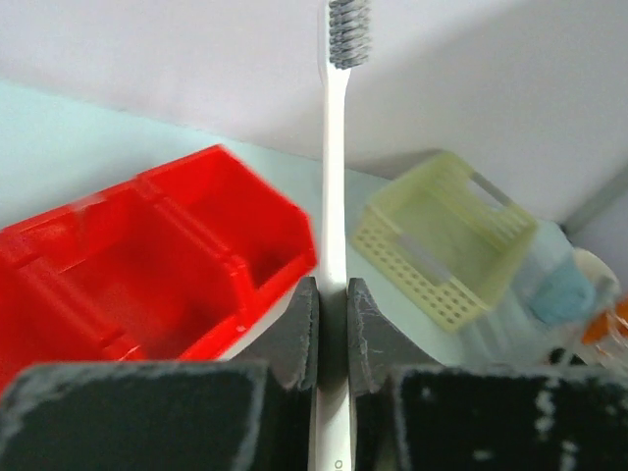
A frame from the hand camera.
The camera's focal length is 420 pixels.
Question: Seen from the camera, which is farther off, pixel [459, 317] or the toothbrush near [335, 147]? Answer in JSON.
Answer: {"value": "pixel [459, 317]"}

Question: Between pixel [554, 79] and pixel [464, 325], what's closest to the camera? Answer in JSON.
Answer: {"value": "pixel [464, 325]"}

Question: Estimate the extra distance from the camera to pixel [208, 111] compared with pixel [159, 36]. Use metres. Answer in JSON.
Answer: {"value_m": 0.086}

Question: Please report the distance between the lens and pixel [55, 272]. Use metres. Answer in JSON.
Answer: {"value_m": 0.328}

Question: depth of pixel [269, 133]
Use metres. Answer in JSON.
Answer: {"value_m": 0.683}

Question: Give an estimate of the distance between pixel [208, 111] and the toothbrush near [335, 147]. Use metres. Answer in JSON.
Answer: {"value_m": 0.565}

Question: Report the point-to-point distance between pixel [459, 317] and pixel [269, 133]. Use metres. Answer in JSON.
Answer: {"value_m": 0.402}

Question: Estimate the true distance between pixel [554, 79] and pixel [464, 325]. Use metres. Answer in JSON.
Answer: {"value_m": 0.439}

